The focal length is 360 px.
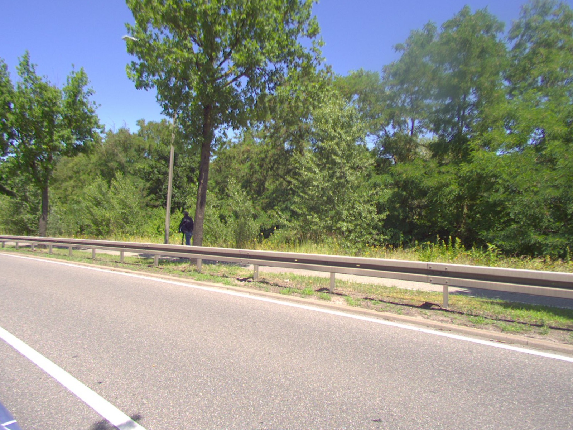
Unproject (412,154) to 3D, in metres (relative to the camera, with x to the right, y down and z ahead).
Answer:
(7.55, -3.51, 22.02)

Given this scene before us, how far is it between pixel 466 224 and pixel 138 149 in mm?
30332

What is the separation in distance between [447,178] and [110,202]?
976 inches

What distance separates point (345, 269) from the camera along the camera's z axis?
6292mm

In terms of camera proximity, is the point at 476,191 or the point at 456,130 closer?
the point at 476,191

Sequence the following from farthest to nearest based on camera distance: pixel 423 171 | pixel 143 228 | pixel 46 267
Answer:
pixel 143 228 → pixel 423 171 → pixel 46 267

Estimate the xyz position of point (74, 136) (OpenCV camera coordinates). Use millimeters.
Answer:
(-10858, -3891, 17599)

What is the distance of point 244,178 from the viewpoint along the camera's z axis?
1113 inches

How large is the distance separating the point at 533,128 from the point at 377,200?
22.9 feet

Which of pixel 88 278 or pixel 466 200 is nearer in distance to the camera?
pixel 88 278

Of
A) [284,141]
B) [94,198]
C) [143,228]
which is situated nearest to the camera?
[284,141]

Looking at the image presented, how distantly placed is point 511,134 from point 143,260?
1451cm

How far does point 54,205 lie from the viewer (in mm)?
31564

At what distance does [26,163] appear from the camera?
16957mm

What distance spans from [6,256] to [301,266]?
15.0 metres

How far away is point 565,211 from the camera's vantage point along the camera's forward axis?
12939 millimetres

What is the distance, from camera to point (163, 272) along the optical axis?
9573mm

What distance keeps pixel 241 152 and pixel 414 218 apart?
12.6m

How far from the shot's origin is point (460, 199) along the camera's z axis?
1725 cm

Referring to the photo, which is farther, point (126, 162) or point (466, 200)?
point (126, 162)

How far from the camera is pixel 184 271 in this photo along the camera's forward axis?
959cm

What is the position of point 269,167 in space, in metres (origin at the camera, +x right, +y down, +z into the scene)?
(-1.10, -2.96, 22.77)

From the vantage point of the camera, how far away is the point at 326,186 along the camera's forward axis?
15.2 metres
